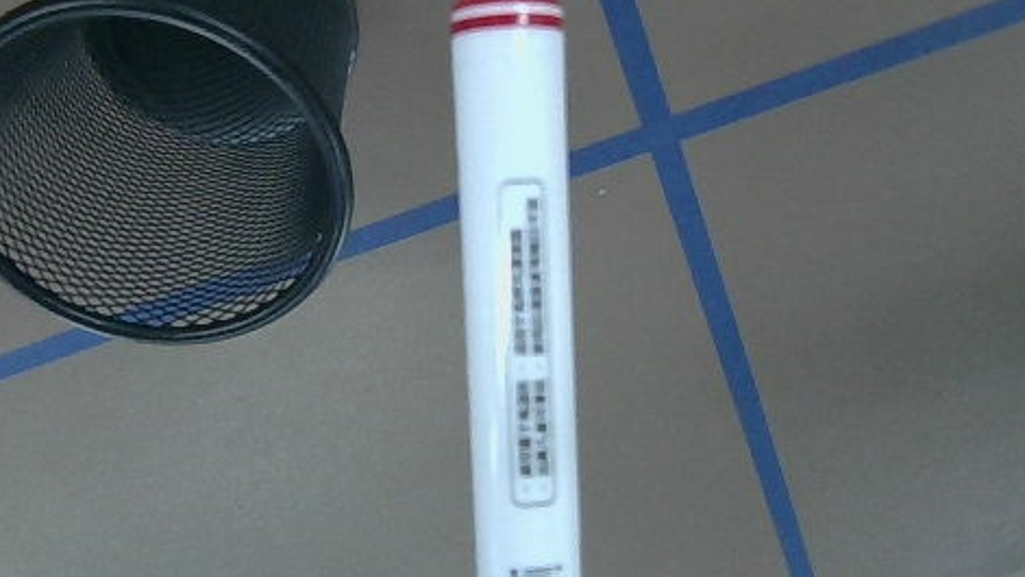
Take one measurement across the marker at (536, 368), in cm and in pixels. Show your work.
Physical size: about 1.3 cm
Opposite edges: (469, 371), (574, 367)
Size in the image = sqrt((574 - 469)^2 + (371 - 367)^2) = 105 px
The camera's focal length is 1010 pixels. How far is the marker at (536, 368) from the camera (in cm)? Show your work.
Depth = focal length * physical size / size in the image = 1010 * 1.3 / 105 = 12.5 cm
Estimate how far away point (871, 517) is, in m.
0.448
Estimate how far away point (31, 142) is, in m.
0.262
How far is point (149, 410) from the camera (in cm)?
40.6
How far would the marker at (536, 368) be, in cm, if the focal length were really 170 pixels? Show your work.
Depth = focal length * physical size / size in the image = 170 * 1.3 / 105 = 2.1 cm
